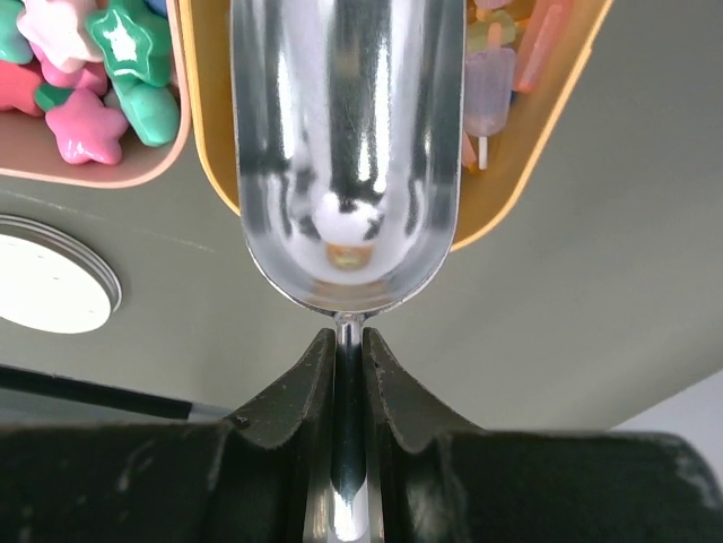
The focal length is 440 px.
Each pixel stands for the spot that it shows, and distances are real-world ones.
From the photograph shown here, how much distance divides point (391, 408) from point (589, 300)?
0.675ft

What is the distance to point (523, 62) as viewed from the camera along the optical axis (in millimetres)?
130

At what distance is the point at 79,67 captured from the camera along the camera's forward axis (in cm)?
13.3

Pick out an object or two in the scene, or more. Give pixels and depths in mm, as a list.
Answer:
- scoop [349, 147]: 99 mm

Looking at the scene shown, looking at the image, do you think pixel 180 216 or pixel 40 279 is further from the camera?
pixel 40 279

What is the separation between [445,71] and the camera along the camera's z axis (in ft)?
0.311

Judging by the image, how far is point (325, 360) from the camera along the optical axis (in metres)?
0.109

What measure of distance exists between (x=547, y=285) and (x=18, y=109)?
247 mm

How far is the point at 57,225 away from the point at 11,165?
85mm

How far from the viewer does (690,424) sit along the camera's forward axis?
1.053ft

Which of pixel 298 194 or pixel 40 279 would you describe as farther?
pixel 40 279

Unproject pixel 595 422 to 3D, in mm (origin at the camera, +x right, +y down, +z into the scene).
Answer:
(192, 120, 359)

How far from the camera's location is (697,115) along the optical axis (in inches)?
6.49

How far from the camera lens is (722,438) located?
30.9 cm

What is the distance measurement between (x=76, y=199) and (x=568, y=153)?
22.0cm

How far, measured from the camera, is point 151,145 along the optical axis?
143 millimetres

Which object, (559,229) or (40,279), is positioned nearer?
(559,229)

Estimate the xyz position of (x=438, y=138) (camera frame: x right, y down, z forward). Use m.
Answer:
(0.018, -0.031, 0.100)
